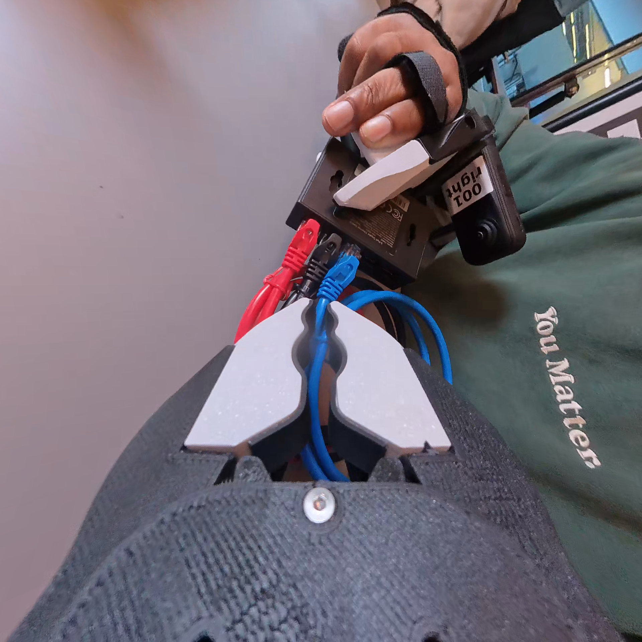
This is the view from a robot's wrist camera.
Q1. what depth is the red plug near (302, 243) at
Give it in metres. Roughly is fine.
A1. 0.14

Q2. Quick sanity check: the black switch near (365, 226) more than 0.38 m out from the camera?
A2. no

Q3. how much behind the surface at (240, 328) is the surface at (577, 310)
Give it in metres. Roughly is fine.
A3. 0.11

